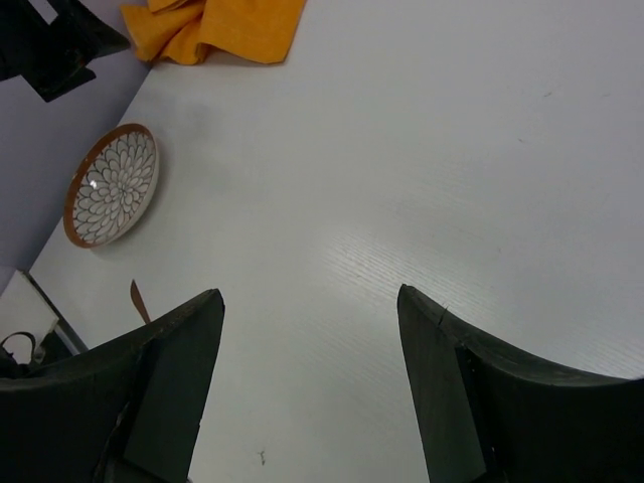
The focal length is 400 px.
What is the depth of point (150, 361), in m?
0.087
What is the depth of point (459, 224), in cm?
35.8
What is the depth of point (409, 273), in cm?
36.6
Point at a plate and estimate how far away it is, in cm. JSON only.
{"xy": [111, 184], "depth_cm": 61.7}
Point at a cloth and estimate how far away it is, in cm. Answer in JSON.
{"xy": [216, 25], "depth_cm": 56.8}
